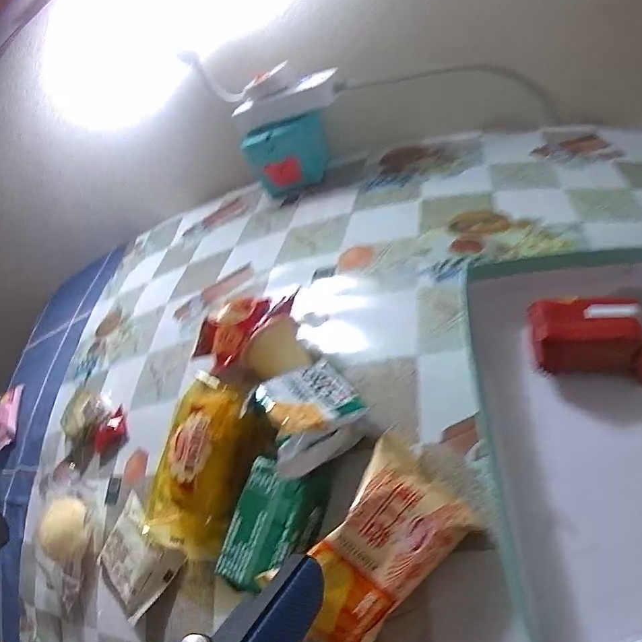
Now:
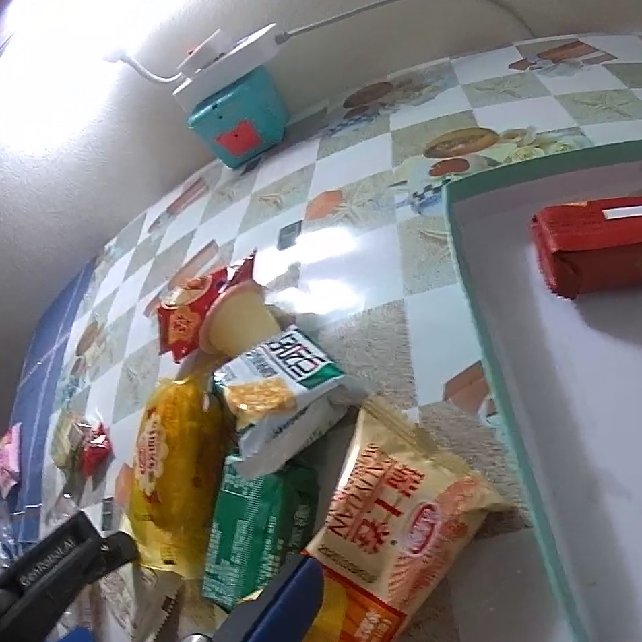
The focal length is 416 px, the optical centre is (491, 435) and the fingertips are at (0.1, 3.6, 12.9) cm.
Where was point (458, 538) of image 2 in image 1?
[444, 546]
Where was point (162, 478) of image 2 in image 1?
[202, 471]
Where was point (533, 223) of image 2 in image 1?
[529, 312]
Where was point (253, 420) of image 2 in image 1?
[293, 433]
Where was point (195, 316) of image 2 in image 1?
[238, 335]
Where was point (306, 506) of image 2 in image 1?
[320, 509]
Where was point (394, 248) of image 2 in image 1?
[413, 311]
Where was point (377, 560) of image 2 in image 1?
[380, 553]
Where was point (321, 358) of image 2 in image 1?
[349, 392]
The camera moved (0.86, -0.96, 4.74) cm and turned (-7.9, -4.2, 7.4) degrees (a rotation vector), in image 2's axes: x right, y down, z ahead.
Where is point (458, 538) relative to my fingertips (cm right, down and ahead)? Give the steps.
Match in image 1: (444, 546)
Lens distortion: small
With the camera's turn undone = (444, 546) rotated by (7.9, 4.2, -7.4) degrees = (486, 489)
Disparity in y = 489 − 538 = -49 px
Pixels from centre = 489 − 435 = 54 px
Depth = (focal length × move down − pixels from centre × move ahead) / disparity = (416 × (-0.96) − 54 × 4.74) / (-49) = (-399.36 − 255.96) / (-49) = -655.32 / (-49) = 13.4 cm
Right of the camera = (x − centre x) × depth / focal length = (458 − 491) × 13.4 / 416 = -1.1 cm
Down from the camera = (y − centre y) × depth / focal length = (538 − 435) × 13.4 / 416 = 3.3 cm
Offset = (right, down, depth) − fingertips = (-1.1, 3.3, 13.4) − (0.1, 3.6, 12.9) = (-1.2, -0.3, 0.5) cm
Between the fingers? maybe
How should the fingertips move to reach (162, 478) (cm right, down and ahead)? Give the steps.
Match in image 1: (202, 471)
Lens distortion: too large to triangulate
Depth ≈ 15.3 cm
Right of the camera ≈ -15.9 cm
Down from the camera ≈ 2.1 cm
Offset = (right, down, depth) − fingertips = (-15.9, 2.1, 15.3) − (0.1, 3.6, 12.9) = (-16.0, -1.5, 2.4) cm
Between the fingers? no
